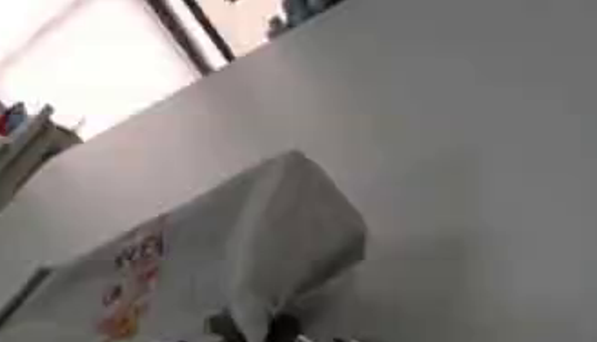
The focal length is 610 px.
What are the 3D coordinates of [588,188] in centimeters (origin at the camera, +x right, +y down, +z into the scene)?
(9.7, 0.6, 21.2)

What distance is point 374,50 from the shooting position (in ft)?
1.363

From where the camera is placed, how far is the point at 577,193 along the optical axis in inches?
8.38

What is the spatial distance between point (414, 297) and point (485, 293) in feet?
0.085

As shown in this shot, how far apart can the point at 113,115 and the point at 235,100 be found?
2393mm

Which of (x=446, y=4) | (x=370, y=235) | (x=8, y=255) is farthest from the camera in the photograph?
(x=8, y=255)

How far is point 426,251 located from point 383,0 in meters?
0.295

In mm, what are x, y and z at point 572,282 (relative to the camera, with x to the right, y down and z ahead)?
(81, 34, 187)

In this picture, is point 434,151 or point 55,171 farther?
point 55,171

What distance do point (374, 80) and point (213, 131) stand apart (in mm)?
160

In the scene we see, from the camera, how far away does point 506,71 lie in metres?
0.298

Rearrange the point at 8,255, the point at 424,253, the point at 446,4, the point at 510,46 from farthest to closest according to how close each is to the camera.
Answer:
1. the point at 8,255
2. the point at 446,4
3. the point at 510,46
4. the point at 424,253

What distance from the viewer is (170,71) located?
2.486 metres

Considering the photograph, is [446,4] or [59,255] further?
[59,255]

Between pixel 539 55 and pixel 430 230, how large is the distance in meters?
0.110

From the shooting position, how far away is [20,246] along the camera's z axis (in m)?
0.580

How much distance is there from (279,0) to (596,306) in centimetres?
200.0

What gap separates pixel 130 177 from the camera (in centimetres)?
53.1

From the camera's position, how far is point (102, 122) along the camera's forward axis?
2.809 m

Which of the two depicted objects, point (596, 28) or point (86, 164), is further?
point (86, 164)

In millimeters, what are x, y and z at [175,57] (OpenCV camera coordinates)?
(-502, -459, 2427)

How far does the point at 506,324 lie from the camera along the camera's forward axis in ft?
0.617

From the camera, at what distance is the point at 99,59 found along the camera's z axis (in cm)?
255.1
